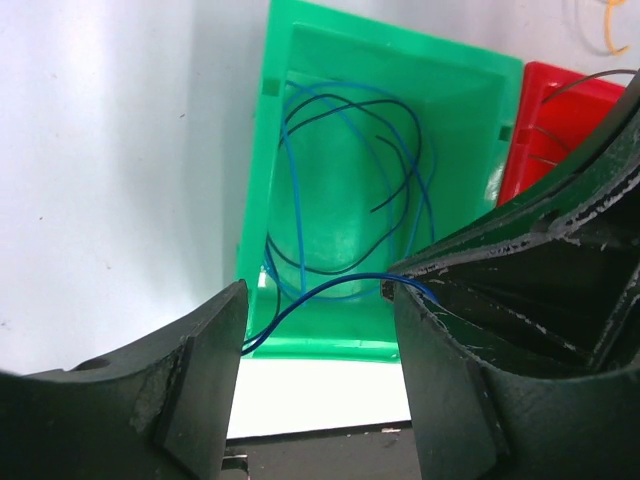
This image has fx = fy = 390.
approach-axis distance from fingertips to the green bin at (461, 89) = 11.0 centimeters
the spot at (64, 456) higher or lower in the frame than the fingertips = Lower
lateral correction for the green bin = Right
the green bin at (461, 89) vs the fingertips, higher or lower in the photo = Higher
